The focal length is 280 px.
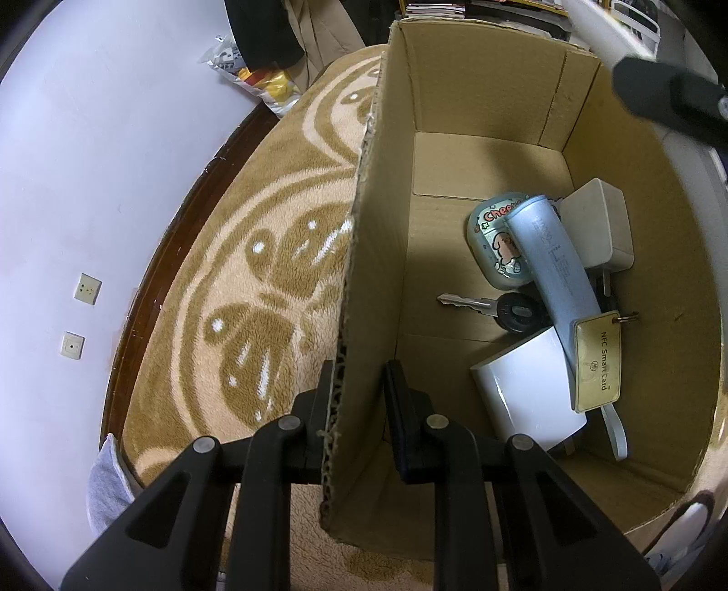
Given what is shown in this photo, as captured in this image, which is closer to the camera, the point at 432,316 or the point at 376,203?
the point at 376,203

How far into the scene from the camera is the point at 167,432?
0.198m

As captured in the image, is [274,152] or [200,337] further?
[274,152]

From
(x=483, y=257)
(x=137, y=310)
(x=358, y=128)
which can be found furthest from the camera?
(x=137, y=310)

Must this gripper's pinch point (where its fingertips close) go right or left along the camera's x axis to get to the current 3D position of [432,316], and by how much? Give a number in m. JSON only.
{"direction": "right", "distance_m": 0.044}

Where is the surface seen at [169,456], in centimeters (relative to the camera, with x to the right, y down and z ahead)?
(-17.9, 15.1, 18.9)

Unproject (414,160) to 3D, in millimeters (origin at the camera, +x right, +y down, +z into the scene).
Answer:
(42, -104, 194)

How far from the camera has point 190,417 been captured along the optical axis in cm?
19.9

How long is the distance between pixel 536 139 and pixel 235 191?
29.9cm

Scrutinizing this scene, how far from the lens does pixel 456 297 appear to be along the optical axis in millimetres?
161

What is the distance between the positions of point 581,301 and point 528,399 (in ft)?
0.179

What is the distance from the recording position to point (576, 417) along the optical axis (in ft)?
0.339

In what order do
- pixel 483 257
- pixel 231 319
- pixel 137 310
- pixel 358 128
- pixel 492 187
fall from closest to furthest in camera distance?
pixel 483 257 → pixel 492 187 → pixel 231 319 → pixel 358 128 → pixel 137 310

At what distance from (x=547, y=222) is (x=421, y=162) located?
0.379 feet

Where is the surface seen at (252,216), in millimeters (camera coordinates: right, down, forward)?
(-102, -77, 247)

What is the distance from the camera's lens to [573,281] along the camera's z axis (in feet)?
0.347

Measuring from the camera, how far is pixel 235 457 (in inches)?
2.58

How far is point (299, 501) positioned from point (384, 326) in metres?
0.140

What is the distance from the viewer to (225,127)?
0.847 m

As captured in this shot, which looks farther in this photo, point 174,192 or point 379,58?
point 174,192

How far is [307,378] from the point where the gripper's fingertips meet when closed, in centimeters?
6.3

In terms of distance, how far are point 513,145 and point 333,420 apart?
0.777ft

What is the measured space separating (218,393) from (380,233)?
18.9 centimetres

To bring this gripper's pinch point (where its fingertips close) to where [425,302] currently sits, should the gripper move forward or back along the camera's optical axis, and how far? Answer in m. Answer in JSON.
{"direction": "forward", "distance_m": 0.037}

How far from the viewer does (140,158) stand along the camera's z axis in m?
0.606

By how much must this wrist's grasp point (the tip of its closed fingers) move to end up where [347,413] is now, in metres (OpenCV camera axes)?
(-0.003, -0.002, -0.056)

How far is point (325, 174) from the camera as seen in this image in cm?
23.8
